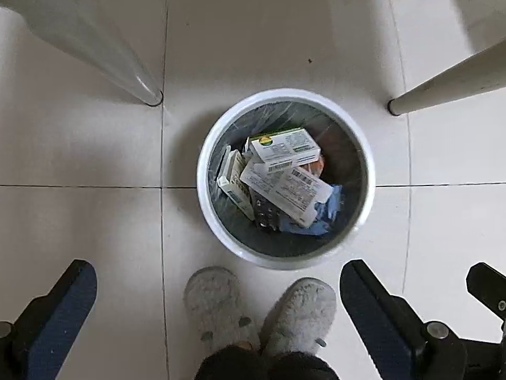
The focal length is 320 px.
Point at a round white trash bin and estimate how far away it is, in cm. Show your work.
Pixel: (273, 109)
Edge pixels: (222, 115), (346, 239)
Size in the image = sqrt((346 - 222)**2 + (239 - 115)**2) = 175 px
Actual size ~ 23.8 cm
Distance from the camera = focal length * actual size / size in the image = 320 * 23.8 / 175 = 43.5 cm
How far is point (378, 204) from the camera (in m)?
0.64
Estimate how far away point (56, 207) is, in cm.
66.1
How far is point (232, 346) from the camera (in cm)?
55.3
